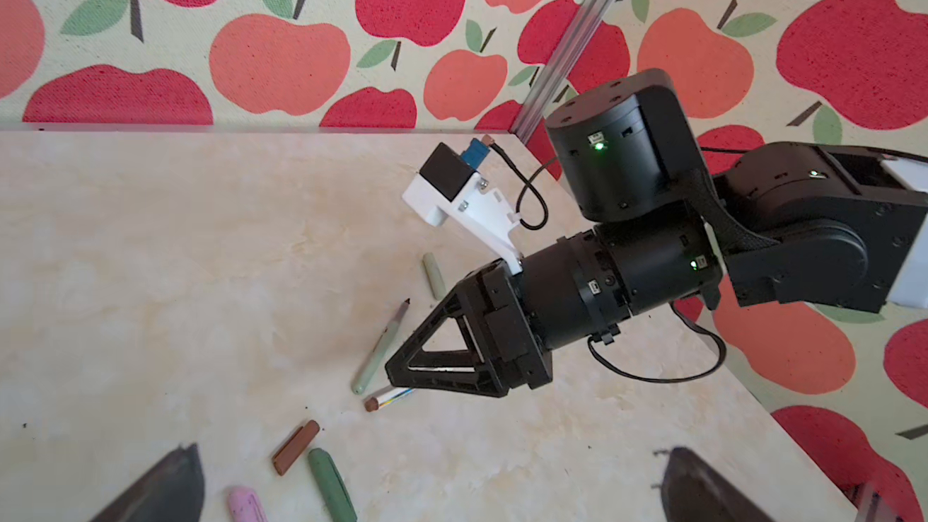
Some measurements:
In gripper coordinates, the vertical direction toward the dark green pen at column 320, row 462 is down.
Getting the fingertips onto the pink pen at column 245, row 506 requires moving 119 mm left, 221 mm down and 134 mm forward.
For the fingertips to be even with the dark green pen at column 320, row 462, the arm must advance 171 mm.
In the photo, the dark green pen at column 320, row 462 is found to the left of the gripper.
